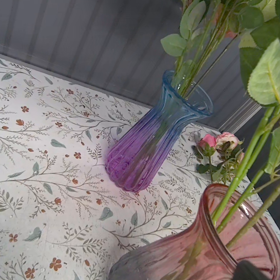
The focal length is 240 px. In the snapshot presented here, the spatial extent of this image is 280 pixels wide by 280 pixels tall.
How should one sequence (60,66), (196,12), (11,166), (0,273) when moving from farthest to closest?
(60,66)
(11,166)
(196,12)
(0,273)

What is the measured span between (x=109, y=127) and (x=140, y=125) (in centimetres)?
17.7

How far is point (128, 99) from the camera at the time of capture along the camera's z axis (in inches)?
30.54

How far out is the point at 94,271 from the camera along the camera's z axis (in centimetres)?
35.5

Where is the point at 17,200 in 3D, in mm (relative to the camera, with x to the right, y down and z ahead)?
(-190, 86, 352)

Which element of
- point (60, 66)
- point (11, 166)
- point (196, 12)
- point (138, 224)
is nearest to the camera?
point (196, 12)

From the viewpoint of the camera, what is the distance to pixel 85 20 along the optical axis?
1.886 feet

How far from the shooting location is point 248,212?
0.283 meters

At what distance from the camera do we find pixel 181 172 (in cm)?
64.5

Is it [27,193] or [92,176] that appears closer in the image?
[27,193]

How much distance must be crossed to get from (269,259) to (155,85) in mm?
592

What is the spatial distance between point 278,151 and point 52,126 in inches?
15.70

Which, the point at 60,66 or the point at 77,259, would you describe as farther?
the point at 60,66

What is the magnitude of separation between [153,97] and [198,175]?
0.919ft

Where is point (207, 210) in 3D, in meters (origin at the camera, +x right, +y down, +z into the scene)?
(0.061, 0.061, 0.232)

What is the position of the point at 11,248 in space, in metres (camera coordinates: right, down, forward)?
(-0.174, 0.137, 0.307)

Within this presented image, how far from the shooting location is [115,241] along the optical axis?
0.406 meters

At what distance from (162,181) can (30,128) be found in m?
0.313

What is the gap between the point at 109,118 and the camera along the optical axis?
0.619 m

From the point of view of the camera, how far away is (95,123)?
57.5 centimetres

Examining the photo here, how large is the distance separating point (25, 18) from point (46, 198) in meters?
0.402

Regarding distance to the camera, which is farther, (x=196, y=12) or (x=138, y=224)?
(x=138, y=224)

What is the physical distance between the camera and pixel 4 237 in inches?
12.24
